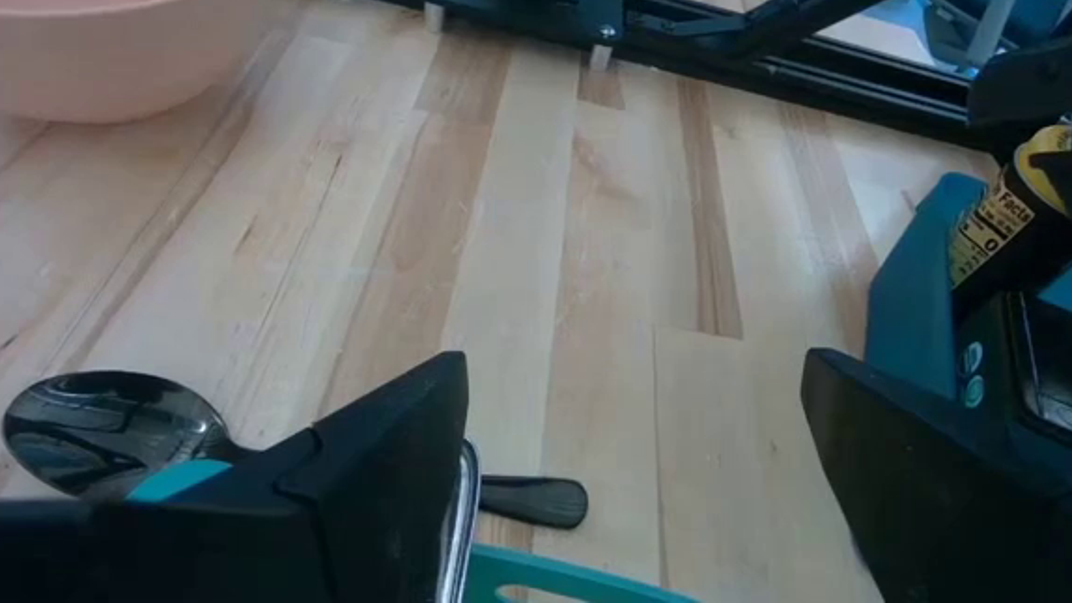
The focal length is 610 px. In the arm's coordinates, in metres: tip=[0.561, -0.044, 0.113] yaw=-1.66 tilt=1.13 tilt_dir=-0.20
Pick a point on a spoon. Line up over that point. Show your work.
Spoon: pixel (98, 426)
Spot straight below the gripper: (542, 582)
Gap right in the image ≈ -0.133 m
Gap up in the image ≈ 0.024 m
Image right, in the arm's axes = (cos(yaw), sin(yaw)) = (cos(-1.66), sin(-1.66)) = (-0.089, -0.996)
Image up, in the arm's axes = (-sin(yaw), cos(yaw)) = (0.996, -0.089)
Move = gap right · image right + gap up · image up = -0.133 · (-0.089, -0.996) + 0.024 · (0.996, -0.089) = (0.036, 0.130) m
Goal = tip + move = (0.561, -0.044) + (0.036, 0.130) = (0.597, 0.086) m
Distance to move = √(0.036² + 0.130²) = 0.135 m
Already lined up (within 0.02 m)? 0.135 ≥ 0.02, so no
